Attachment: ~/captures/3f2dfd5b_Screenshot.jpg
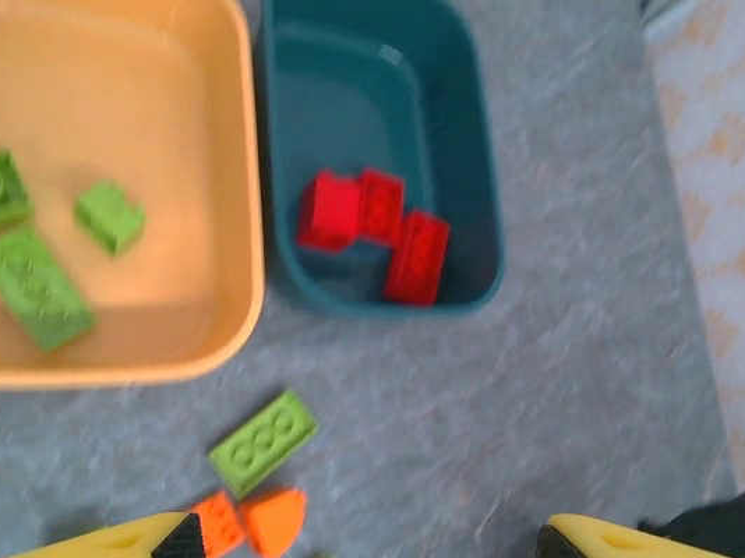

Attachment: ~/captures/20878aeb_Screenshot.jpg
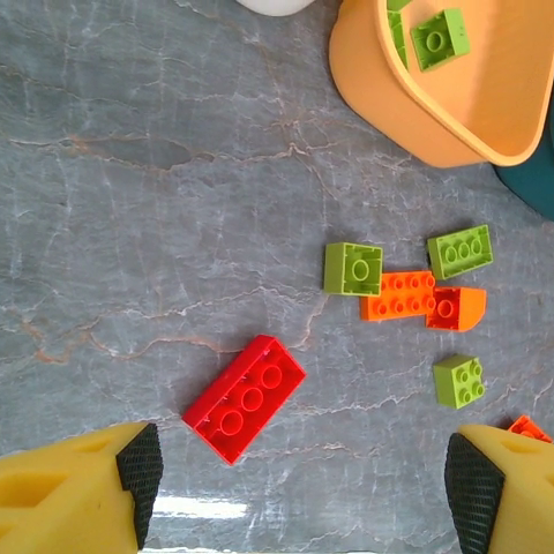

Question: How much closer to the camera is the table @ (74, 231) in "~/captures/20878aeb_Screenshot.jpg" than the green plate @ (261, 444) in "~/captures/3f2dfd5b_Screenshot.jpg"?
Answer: 122 millimeters

